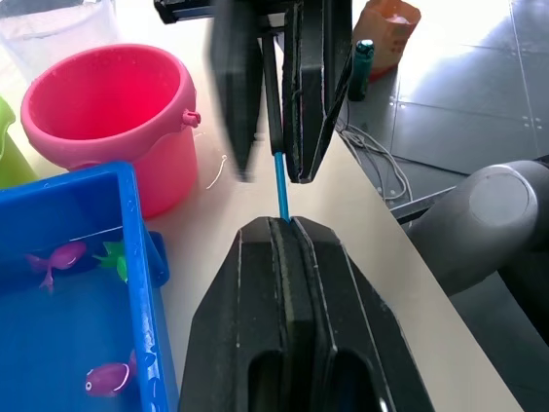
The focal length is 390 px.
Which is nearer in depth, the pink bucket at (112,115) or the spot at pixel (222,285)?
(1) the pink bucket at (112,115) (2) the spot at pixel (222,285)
2
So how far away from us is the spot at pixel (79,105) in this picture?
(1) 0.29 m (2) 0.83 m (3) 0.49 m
1
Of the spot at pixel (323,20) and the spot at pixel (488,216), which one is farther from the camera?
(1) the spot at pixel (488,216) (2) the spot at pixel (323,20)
1
